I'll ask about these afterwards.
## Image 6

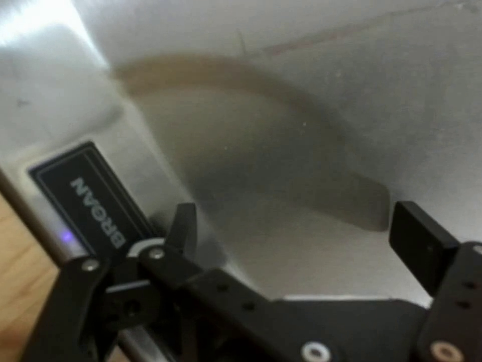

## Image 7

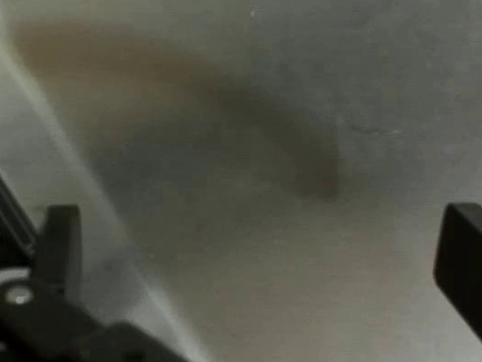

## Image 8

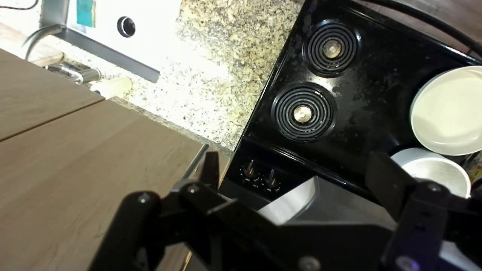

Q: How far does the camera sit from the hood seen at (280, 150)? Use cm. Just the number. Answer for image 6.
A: 16.5
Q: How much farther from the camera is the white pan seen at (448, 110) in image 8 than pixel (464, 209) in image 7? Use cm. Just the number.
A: 74.1
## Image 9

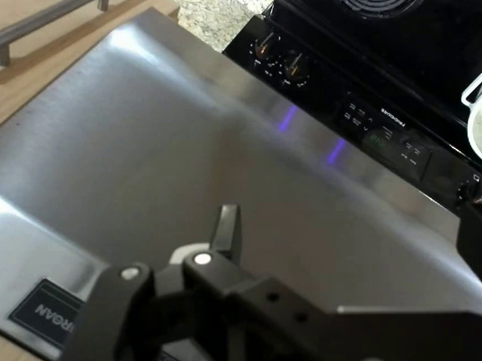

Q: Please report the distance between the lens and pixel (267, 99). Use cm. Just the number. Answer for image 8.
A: 100.4
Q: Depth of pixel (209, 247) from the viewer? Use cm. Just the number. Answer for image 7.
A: 19.6
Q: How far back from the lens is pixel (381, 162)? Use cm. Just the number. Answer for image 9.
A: 85.8
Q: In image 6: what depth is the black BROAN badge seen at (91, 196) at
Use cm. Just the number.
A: 13.3
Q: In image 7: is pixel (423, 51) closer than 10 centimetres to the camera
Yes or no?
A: No
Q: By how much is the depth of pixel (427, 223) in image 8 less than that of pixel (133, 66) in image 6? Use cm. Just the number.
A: 7.0
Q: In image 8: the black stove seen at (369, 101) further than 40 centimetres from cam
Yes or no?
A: Yes
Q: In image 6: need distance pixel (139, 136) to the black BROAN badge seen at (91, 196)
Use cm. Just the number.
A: 3.9
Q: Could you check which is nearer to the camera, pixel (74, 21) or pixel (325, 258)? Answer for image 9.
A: pixel (325, 258)
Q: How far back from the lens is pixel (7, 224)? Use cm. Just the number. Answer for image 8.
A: 24.1
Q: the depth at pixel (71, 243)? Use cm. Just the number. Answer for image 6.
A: 12.1
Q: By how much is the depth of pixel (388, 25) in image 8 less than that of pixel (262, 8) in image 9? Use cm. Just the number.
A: 22.9
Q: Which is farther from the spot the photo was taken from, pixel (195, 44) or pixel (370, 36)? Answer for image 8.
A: pixel (195, 44)
